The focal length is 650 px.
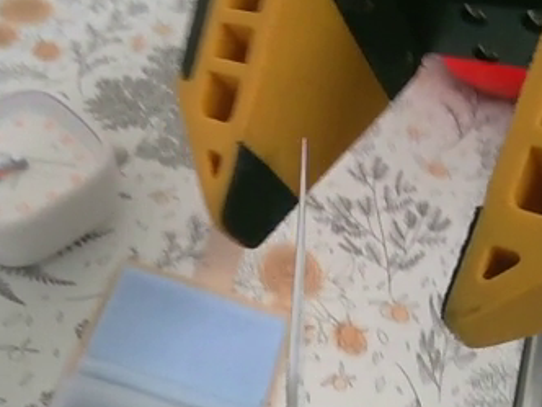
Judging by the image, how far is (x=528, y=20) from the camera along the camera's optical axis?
151 mm

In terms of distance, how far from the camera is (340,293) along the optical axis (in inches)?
15.14

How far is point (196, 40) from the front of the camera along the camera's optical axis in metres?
0.149

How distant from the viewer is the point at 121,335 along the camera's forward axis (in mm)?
330

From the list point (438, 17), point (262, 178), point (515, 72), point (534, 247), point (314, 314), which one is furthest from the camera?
point (515, 72)

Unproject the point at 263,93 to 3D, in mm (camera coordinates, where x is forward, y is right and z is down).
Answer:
(138, -1, -23)

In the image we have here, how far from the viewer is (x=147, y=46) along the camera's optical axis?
51.1 cm

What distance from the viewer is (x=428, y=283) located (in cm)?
40.3

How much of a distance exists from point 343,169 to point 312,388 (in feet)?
0.571

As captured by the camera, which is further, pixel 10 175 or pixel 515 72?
pixel 515 72

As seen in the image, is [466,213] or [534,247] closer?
[534,247]

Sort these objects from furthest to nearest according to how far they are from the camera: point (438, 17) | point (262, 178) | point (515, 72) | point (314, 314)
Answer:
point (515, 72) → point (314, 314) → point (438, 17) → point (262, 178)

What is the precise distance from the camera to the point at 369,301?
0.385 meters

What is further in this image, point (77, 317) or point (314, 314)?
point (314, 314)

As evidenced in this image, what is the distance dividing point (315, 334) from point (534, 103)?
0.912ft

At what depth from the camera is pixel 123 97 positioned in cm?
46.5

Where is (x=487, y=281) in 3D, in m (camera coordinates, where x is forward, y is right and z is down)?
(0.100, 0.034, 0.012)

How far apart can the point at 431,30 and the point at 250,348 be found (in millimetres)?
218

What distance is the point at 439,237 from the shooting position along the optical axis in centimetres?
43.2

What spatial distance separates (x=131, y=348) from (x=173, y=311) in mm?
33

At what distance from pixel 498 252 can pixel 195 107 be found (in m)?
0.075

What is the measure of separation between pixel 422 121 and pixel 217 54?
1.288 feet

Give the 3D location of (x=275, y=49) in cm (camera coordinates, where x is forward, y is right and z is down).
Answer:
(13.7, 0.1, -3.2)
